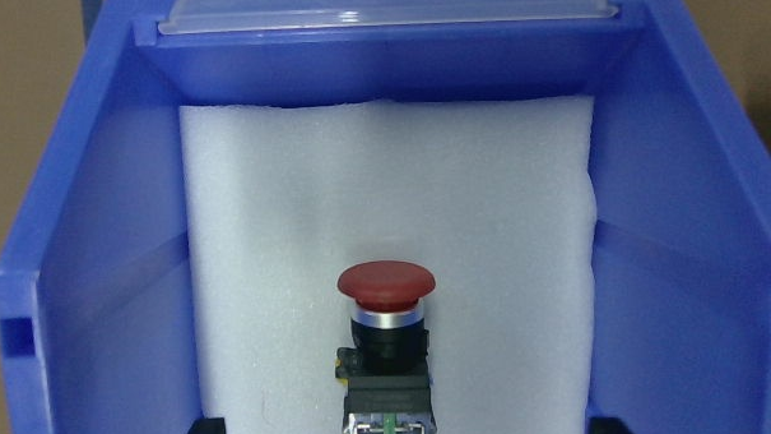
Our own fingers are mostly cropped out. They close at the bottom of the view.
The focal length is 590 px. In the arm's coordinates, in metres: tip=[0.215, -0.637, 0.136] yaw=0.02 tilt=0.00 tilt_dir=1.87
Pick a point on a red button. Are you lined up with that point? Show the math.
Red button: at (381, 285)
Going straight down, the gripper lands at: (400, 348)
Error right in the picture ≈ -0.006 m
Error up in the picture ≈ 0.025 m
Picture right, in the arm's axes = (cos(yaw), sin(yaw)) = (cos(0.02), sin(0.02)) = (1.000, 0.020)
Picture up, in the arm's axes = (-sin(yaw), cos(yaw)) = (-0.020, 1.000)
Move = error right * picture right + error up * picture up = -0.006 * (1.000, 0.020) + 0.025 * (-0.020, 1.000) = (-0.007, 0.025) m
New position = tip + move = (0.215, -0.637) + (-0.007, 0.025) = (0.208, -0.612) m
Distance to move = sqrt((-0.007)^2 + 0.025^2) = 0.026 m
Lined up (within 0.02 m)? 0.026 >= 0.02, so no
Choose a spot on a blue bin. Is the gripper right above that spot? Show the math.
Blue bin: at (92, 278)
Going straight down, the gripper lands at: (400, 348)
Error right in the picture ≈ -0.092 m
Error up in the picture ≈ 0.039 m
Picture right, in the arm's axes = (cos(yaw), sin(yaw)) = (cos(0.02), sin(0.02)) = (1.000, 0.020)
Picture up, in the arm's axes = (-sin(yaw), cos(yaw)) = (-0.020, 1.000)
Move = error right * picture right + error up * picture up = -0.092 * (1.000, 0.020) + 0.039 * (-0.020, 1.000) = (-0.093, 0.037) m
New position = tip + move = (0.215, -0.637) + (-0.093, 0.037) = (0.122, -0.600) m
Distance to move = sqrt((-0.093)^2 + 0.037^2) = 0.100 m
Lined up (within 0.02 m)? 0.100 >= 0.02, so no
